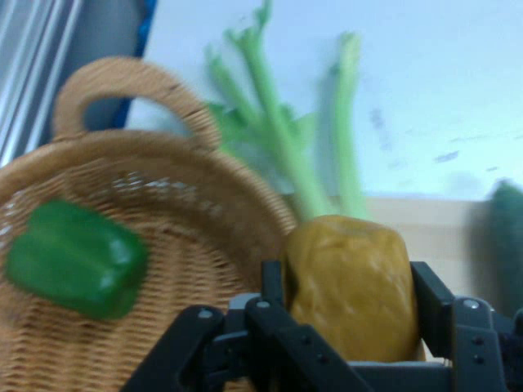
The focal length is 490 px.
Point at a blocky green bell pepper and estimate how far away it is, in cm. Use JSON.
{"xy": [76, 256], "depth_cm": 29.3}
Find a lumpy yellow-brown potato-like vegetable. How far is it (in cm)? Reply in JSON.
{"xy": [352, 285], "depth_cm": 15.7}
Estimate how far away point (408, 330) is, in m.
0.153
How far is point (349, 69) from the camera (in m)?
0.396
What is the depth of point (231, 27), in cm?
44.1
